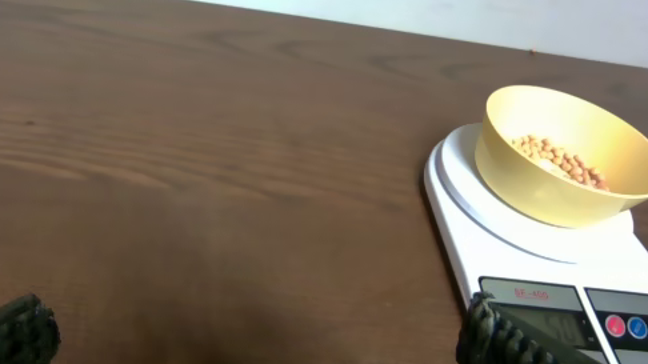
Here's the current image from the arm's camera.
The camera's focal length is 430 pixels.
- the scale at (576, 279) lateral position vs fingertips: 0.207 metres right.
- gripper approach offset of the scale at (576, 279): 0.152 metres.
- lateral correction for the bowl at (530, 111): Right.
- the display at (556, 322) depth along approach from fingertips: 0.123 metres.
